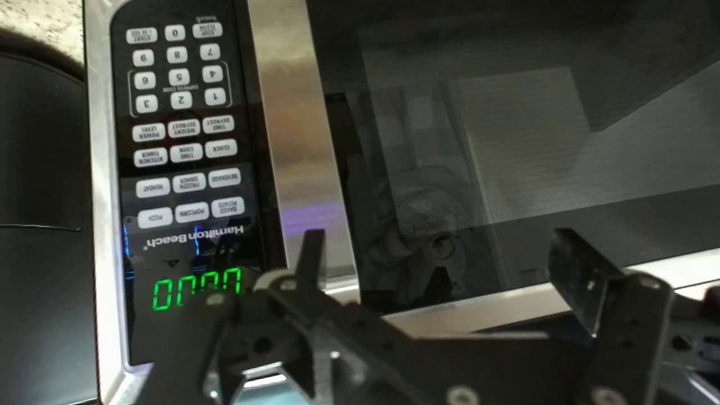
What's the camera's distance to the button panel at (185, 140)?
23.2cm or so.
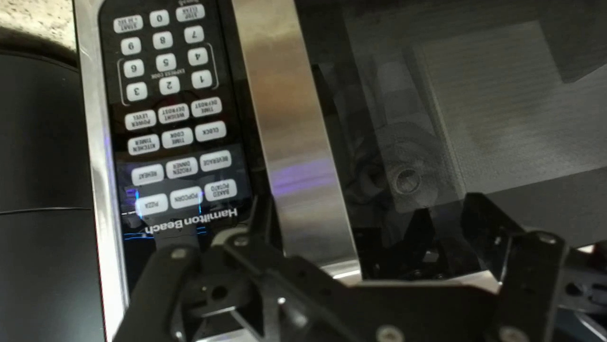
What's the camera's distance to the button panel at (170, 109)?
20.0cm or so.
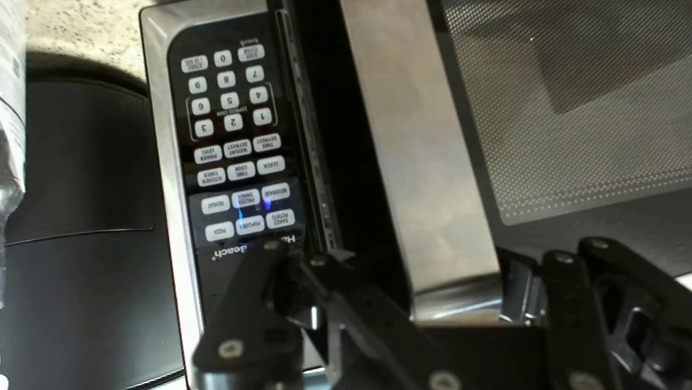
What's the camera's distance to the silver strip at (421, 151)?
14.3cm or so.
